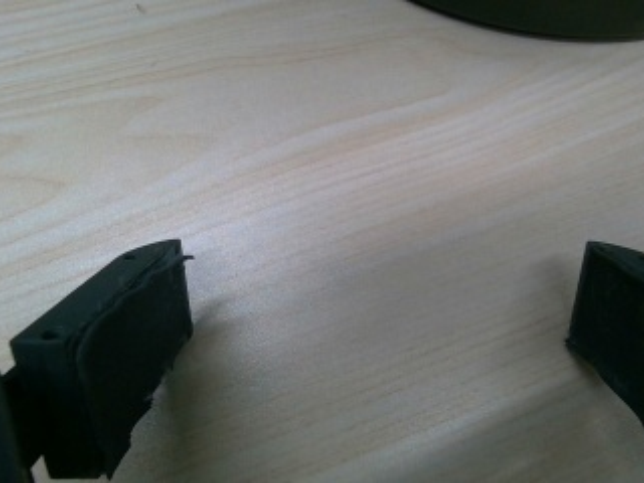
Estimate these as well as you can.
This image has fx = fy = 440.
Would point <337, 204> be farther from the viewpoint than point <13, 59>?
nope
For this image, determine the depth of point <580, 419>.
9.1 centimeters
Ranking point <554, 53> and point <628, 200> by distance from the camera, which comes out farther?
point <554, 53>
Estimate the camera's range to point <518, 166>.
12.2 centimeters
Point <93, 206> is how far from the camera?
12.1 centimeters
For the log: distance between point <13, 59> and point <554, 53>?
18.0 centimeters
